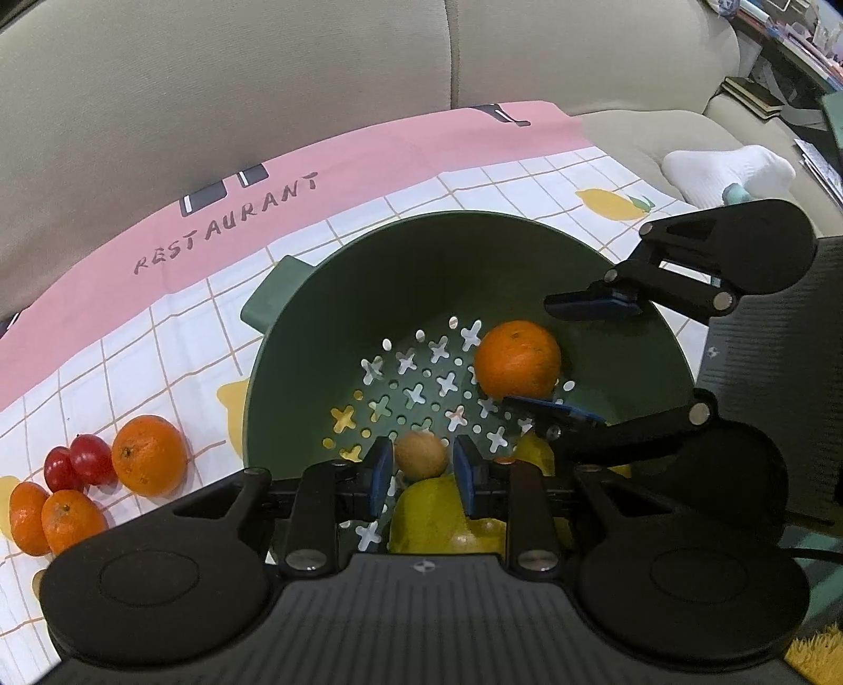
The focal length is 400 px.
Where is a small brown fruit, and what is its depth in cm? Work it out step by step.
Position in the image: (421, 454)
Opposite edges: (415, 430), (428, 478)
Apparent size = sqrt((428 - 415)^2 + (478 - 430)^2) = 50 px
Real size: about 2.1 cm
Depth = focal length * real size / apparent size = 400 * 2.1 / 50 = 16.8 cm
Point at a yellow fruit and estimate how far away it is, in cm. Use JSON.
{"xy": [431, 508], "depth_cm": 14.8}
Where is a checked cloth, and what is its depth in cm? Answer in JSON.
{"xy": [159, 326], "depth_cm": 22.4}
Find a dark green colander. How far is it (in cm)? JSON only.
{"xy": [421, 221], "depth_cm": 16.9}
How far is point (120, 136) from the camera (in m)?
0.224
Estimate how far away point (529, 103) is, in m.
0.399
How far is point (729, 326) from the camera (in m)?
0.099
